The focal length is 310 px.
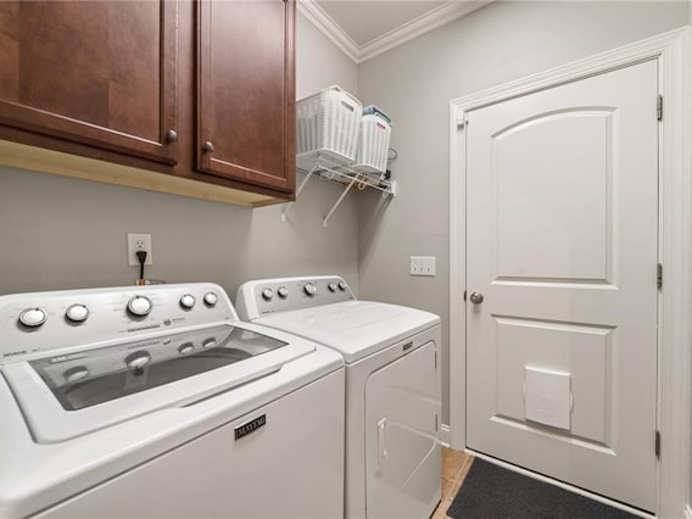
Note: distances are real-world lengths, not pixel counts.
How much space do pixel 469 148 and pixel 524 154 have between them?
1.03 ft

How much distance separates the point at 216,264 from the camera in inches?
60.0

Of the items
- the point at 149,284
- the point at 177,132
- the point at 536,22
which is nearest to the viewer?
the point at 177,132

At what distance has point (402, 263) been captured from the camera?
2.27m

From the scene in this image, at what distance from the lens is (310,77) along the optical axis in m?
2.04

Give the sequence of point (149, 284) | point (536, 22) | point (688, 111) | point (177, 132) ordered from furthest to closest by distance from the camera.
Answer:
point (536, 22), point (688, 111), point (149, 284), point (177, 132)

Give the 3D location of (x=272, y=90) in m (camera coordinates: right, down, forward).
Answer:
(-0.32, -0.72, 1.31)

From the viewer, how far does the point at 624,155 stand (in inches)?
63.2

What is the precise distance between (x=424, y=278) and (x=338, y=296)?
681mm

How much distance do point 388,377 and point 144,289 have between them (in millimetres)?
927

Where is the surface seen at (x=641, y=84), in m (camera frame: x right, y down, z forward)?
(1.43, -0.85, 1.57)

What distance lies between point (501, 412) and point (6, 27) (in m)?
2.56

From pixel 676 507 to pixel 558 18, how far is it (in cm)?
249

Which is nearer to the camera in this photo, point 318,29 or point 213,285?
point 213,285

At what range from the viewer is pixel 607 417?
1657 mm

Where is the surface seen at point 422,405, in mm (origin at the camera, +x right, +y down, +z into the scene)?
(322, 625, 1350)

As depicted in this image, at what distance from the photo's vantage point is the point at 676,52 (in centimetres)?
148

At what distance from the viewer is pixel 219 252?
5.05 ft

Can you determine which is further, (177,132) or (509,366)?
(509,366)

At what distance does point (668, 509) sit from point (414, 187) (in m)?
2.08

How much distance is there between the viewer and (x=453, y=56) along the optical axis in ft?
6.78

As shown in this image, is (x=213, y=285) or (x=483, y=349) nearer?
(x=213, y=285)

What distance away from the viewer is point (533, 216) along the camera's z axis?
1.81 m
